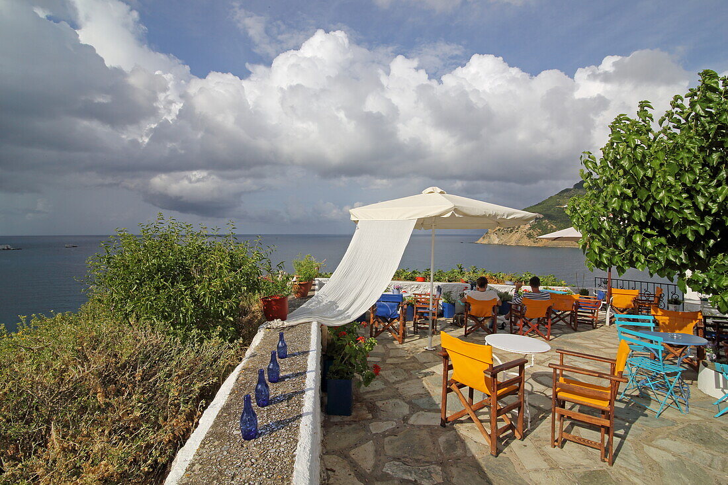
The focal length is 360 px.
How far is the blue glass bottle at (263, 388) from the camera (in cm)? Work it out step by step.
Endpoints: (262, 369), (262, 407)
Real size ≈ 25.4 cm
Size in pixels = 407 - 369 = 38 px
Distance = focal length * real size / size in pixels = 360 * 25.4 / 38 = 240.6 cm
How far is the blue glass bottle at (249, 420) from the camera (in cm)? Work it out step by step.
Endpoints: (248, 394), (248, 440)
Real size ≈ 25.8 cm
Size in pixels = 440 - 394 = 46 px
Distance = focal length * real size / size in pixels = 360 * 25.8 / 46 = 201.9 cm
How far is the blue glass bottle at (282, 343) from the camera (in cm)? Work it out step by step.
Endpoints: (282, 332), (282, 359)
Real size ≈ 25.1 cm
Size in pixels = 359 - 332 = 27 px
Distance = focal length * real size / size in pixels = 360 * 25.1 / 27 = 334.7 cm
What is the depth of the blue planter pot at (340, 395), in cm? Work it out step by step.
Endpoints: (339, 379), (339, 415)
Real size ≈ 36.8 cm
Size in pixels = 415 - 379 = 36 px
Distance = focal length * real size / size in pixels = 360 * 36.8 / 36 = 368.0 cm
